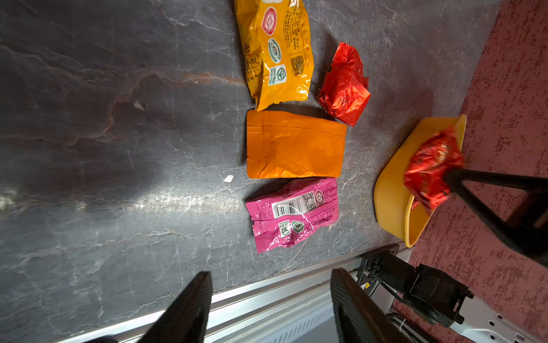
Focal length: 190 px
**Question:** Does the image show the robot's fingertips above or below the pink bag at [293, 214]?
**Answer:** below

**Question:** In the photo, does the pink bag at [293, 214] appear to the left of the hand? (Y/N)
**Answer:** N

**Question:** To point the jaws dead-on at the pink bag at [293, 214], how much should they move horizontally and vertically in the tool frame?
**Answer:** right: 2.2 centimetres, down: 3.7 centimetres

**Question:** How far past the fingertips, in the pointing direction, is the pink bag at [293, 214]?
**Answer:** 9.2 centimetres

